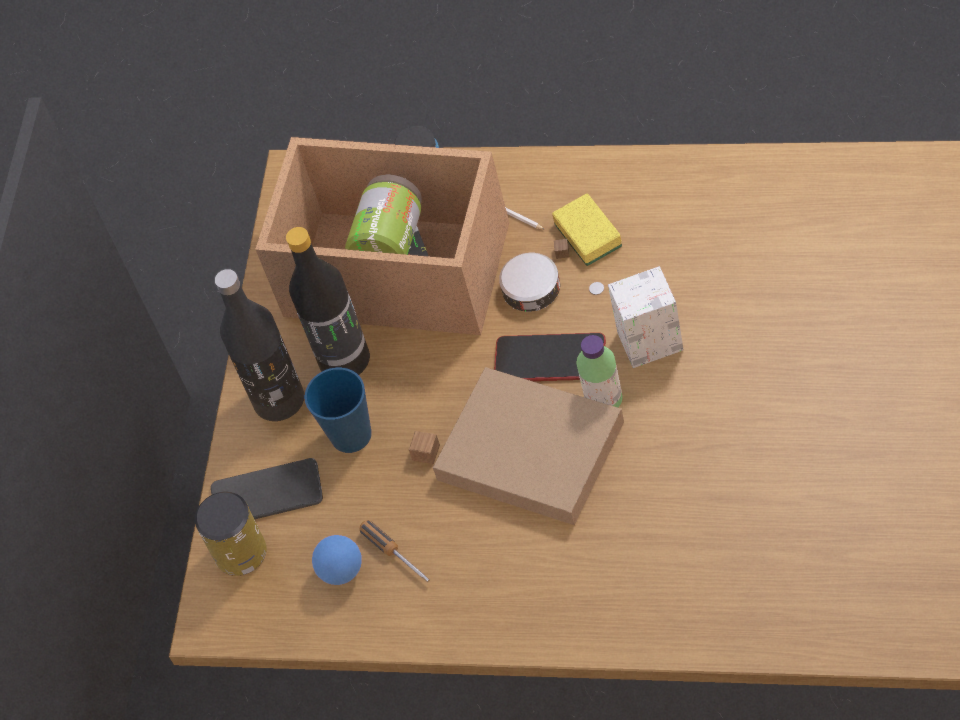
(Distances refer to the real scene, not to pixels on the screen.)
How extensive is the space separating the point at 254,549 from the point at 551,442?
42.8cm

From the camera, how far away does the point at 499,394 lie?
3.193 m

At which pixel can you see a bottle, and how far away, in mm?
(598, 372), 3109 mm

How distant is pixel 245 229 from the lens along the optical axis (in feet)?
14.523

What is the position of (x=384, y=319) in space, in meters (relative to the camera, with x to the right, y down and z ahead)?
(-0.138, -0.058, 3.316)

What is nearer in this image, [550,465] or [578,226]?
[550,465]

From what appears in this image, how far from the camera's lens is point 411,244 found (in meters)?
3.310

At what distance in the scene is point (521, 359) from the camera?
3.253m

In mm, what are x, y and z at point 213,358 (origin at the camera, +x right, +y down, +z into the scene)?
(-494, -3, 4273)

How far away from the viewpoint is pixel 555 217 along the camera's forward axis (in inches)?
132.06

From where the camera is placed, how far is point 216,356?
14.022 feet

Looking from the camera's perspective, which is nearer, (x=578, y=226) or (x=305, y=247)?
(x=305, y=247)

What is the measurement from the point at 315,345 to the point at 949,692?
1.214 metres

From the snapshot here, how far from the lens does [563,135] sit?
14.525ft

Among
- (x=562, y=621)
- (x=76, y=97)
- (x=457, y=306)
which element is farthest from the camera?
(x=76, y=97)

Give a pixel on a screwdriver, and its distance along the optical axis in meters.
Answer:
(385,544), 3.109 meters

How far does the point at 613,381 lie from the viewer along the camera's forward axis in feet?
10.299

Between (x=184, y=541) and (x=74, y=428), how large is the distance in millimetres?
473

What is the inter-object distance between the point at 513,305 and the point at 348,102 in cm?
136.6
